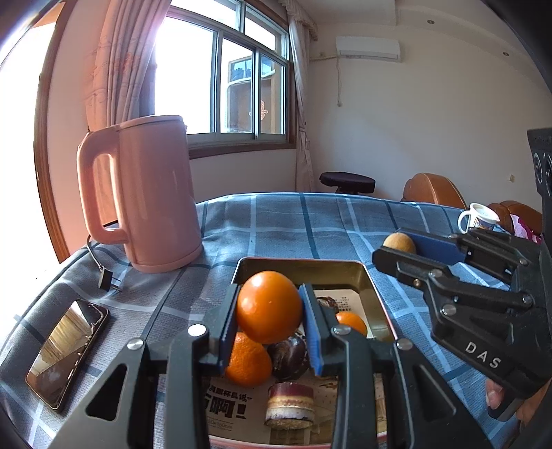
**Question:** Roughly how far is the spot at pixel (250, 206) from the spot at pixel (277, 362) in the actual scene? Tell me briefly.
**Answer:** It comes to 32.3 cm.

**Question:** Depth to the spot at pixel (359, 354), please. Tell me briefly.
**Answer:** Roughly 6.2 cm from the viewpoint.

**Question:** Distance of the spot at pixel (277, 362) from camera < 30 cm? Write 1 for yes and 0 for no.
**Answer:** 1

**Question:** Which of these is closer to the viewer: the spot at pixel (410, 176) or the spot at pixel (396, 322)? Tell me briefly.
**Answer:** It's the spot at pixel (396, 322).

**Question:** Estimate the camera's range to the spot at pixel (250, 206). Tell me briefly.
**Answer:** Around 42.2 cm.

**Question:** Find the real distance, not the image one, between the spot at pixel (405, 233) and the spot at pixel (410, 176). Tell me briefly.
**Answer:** Around 255.4 cm.

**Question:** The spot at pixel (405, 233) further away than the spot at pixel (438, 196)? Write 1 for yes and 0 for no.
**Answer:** 0

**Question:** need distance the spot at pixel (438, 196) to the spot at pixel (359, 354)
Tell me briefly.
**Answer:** They're about 151.7 cm apart.

